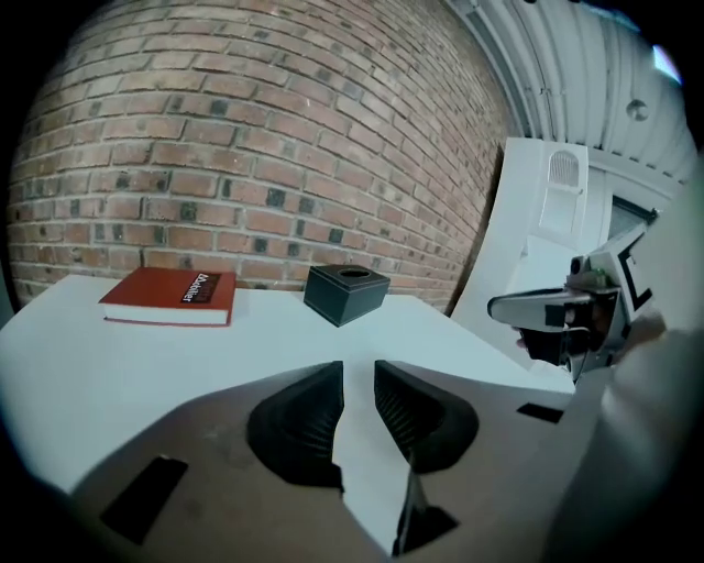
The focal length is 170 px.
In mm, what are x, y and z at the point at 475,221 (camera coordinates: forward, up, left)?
(869, 374, -750)

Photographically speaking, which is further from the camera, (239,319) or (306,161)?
(306,161)

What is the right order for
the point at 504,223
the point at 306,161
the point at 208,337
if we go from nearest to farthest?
the point at 208,337 < the point at 306,161 < the point at 504,223

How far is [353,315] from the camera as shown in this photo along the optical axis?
0.37m

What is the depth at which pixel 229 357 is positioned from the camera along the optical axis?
0.621 ft

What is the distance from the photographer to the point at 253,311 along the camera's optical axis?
0.992 ft

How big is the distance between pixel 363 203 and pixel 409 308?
1.239ft

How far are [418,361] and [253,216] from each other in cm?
47.4

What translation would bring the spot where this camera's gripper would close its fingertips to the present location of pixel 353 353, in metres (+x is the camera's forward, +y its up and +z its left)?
(0.173, -0.075, 0.011)

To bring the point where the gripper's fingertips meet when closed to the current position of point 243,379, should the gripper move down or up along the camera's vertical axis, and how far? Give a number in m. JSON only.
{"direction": "down", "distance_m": 0.072}

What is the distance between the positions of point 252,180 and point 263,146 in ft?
0.26

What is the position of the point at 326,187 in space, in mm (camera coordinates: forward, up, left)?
(387, 240, 74)

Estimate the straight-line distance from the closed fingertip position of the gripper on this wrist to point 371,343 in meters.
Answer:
0.23

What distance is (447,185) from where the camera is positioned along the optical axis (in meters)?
0.61

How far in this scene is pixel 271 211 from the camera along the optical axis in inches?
13.60

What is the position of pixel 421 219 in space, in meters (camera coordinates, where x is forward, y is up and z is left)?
(0.610, 0.247, -0.264)

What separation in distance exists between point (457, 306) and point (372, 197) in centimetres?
93.0

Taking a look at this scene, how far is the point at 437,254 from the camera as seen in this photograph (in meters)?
0.76

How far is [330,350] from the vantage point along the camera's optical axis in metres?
0.28

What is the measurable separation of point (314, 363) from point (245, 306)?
0.20 m

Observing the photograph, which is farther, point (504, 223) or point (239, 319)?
point (504, 223)

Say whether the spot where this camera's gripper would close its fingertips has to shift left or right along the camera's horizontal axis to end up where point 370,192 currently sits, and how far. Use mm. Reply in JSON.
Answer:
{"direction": "right", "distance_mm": 36}

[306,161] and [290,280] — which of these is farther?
[290,280]

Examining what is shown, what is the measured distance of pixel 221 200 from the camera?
279 millimetres

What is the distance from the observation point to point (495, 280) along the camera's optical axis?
81.8 centimetres

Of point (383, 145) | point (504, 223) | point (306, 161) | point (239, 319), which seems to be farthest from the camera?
point (504, 223)

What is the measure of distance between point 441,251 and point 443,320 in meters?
0.40
